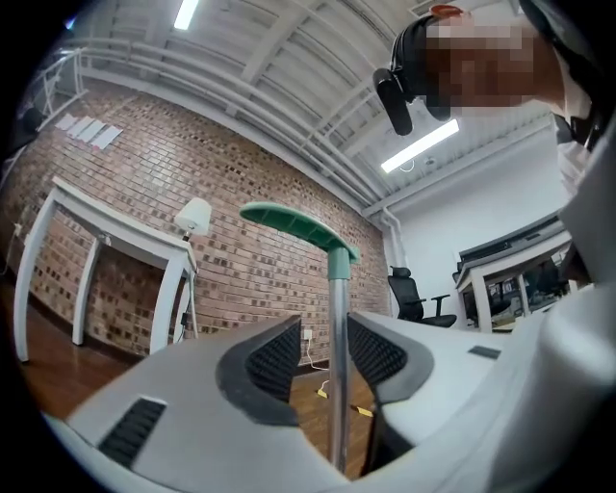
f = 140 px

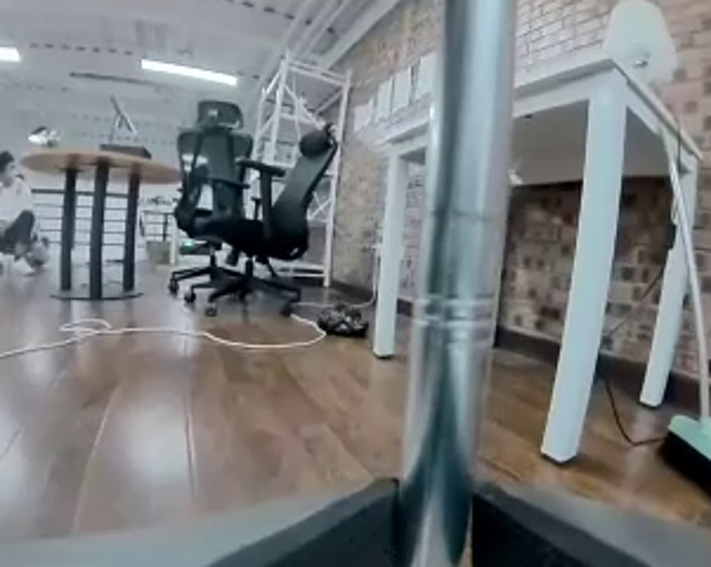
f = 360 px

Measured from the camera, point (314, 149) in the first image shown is 1.70 m away.
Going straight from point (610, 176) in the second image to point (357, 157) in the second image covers 2.42 m.
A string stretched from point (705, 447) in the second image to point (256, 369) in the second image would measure 1.05 m.
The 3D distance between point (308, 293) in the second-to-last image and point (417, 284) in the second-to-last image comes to 2.01 m.
